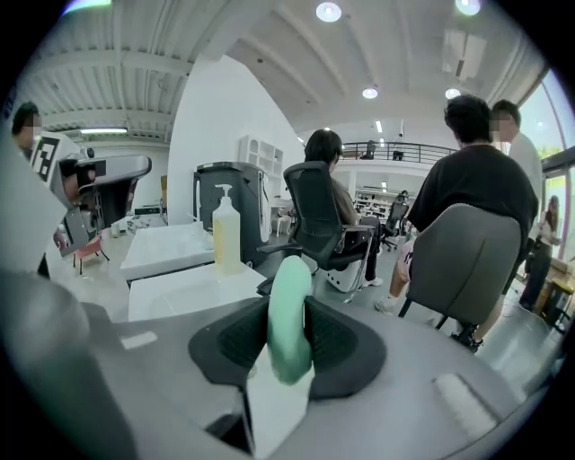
### does the camera sit more than 200 cm from the surface at 285,234
Reply YES or NO.
YES.

### The surface at 207,237 is how far from the camera? Give it in centimetres. No need to be exact. Leave out the unit.
76

### The surface at 183,228 and the pump bottle at pixel 225,234: distance? Give it in centimetres. No need to be exact. Leave out the unit.
76

